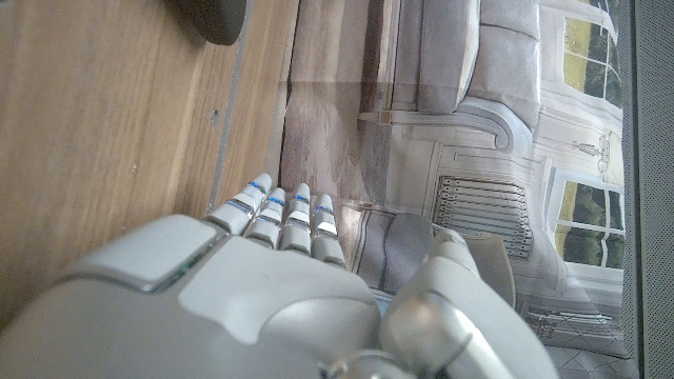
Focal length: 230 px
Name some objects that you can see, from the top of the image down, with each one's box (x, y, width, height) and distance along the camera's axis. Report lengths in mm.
gray fabric panel: [418, 0, 62, 114]; 487 mm
gray fabric panel: [393, 0, 30, 111]; 493 mm
gray fabric panel: [468, 26, 72, 103]; 486 mm
gray fabric panel: [356, 212, 38, 76]; 487 mm
gray fabric panel: [382, 214, 50, 80]; 525 mm

